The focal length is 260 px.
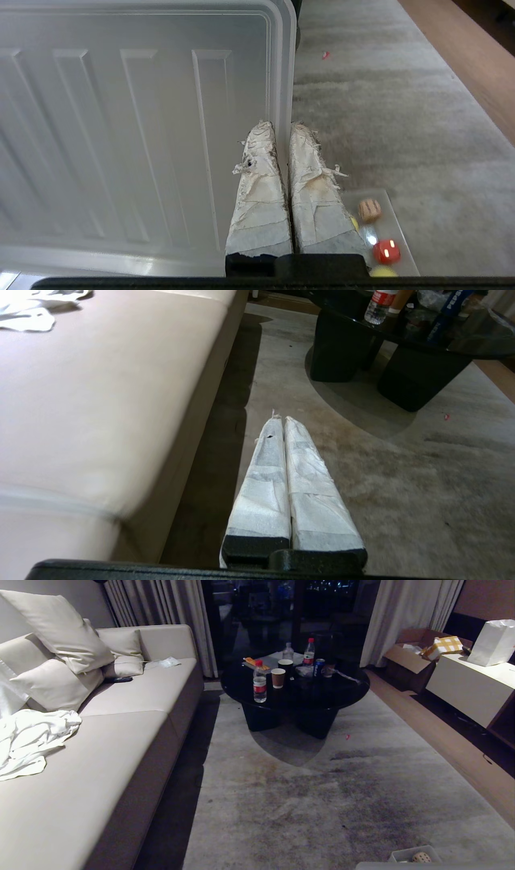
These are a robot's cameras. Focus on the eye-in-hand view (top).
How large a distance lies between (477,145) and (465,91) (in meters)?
0.28

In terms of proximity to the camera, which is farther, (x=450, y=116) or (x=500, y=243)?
(x=450, y=116)

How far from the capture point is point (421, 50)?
1213mm

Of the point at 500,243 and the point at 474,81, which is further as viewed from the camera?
the point at 474,81

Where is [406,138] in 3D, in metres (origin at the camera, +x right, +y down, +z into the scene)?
(0.515, -0.031, 0.898)

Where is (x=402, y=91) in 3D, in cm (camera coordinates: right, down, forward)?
(58.2, -22.3, 104.2)

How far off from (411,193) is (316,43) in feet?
2.79

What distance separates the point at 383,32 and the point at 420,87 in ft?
1.39

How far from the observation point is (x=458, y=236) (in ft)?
2.29

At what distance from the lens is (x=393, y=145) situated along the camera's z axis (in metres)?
0.88

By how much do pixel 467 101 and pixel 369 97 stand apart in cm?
37.7

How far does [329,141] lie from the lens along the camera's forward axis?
90.4 cm

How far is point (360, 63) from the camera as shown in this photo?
1170 mm

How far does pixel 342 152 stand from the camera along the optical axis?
0.87 meters

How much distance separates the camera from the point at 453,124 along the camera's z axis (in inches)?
36.76

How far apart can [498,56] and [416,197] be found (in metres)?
0.92

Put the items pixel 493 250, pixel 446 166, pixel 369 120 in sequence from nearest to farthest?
pixel 493 250 → pixel 446 166 → pixel 369 120

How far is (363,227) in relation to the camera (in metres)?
0.70

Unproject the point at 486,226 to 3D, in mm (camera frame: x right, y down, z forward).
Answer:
(634, 220, 713)

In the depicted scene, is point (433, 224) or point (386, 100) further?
point (386, 100)

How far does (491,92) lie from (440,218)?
667 mm

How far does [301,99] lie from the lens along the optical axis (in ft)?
3.41

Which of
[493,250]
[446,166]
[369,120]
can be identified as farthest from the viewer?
[369,120]
